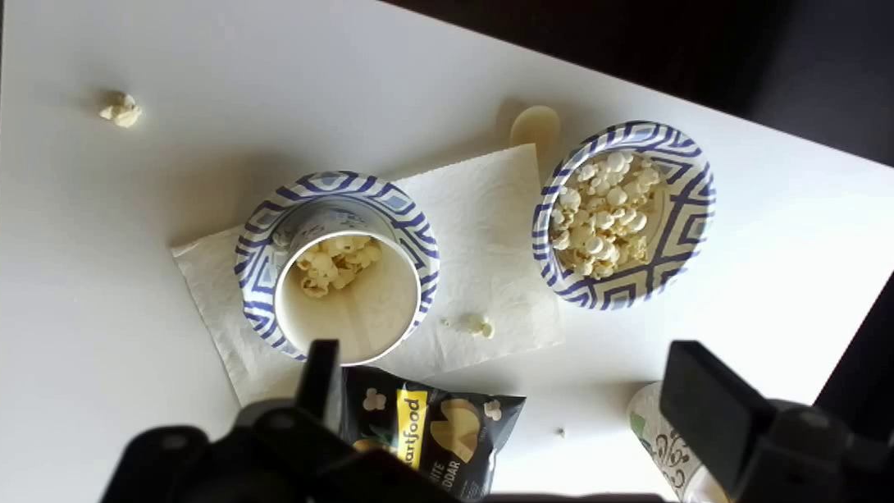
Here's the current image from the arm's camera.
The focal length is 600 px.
Question: What is the true 3D distance from the black Smartfood bag @ (438, 427) to the blue-patterned white paper bowl @ (675, 228)? Use a full sentence.
Answer: The 3D distance between the black Smartfood bag @ (438, 427) and the blue-patterned white paper bowl @ (675, 228) comes to 26cm.

Question: distance camera the black Smartfood bag
Use a full sentence.
Answer: The camera is separated from the black Smartfood bag by 52cm.

Question: For this image, determine the depth of the napkin @ (475, 195). Tell me briefly.
Answer: The picture puts the napkin @ (475, 195) at a depth of 47cm.

Question: Compared to 22cm, is the blue-patterned white paper bowl @ (675, 228) wider? Reply YES or NO.
Answer: NO

